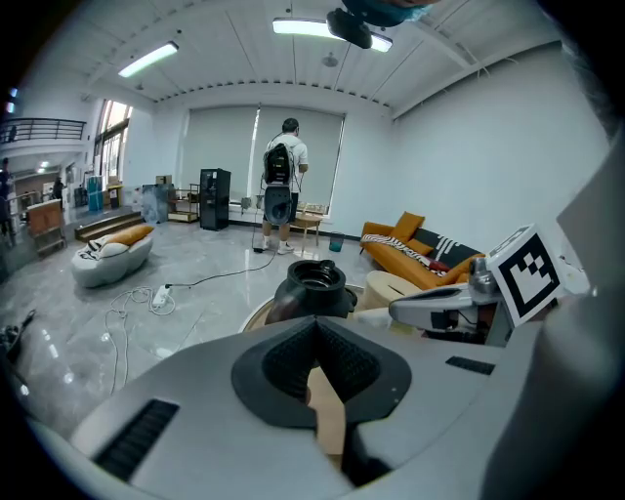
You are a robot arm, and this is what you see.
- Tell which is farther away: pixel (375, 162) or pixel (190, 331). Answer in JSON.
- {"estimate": "pixel (375, 162)"}
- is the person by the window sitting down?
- no, standing
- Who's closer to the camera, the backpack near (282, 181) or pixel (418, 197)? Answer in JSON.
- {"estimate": "backpack near (282, 181)"}
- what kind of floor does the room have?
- shiny grey floor
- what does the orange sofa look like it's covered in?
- leather or something like it
